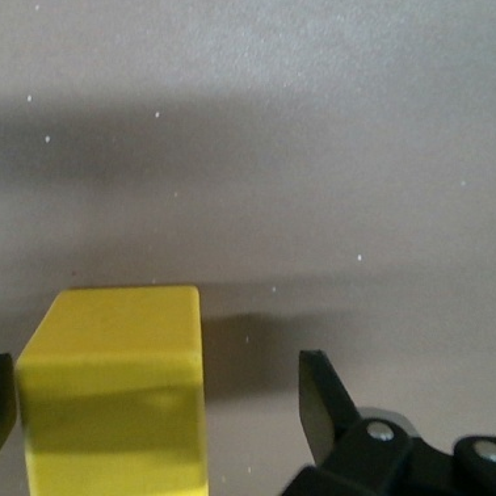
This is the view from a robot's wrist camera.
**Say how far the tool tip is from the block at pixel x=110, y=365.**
~3.2 cm

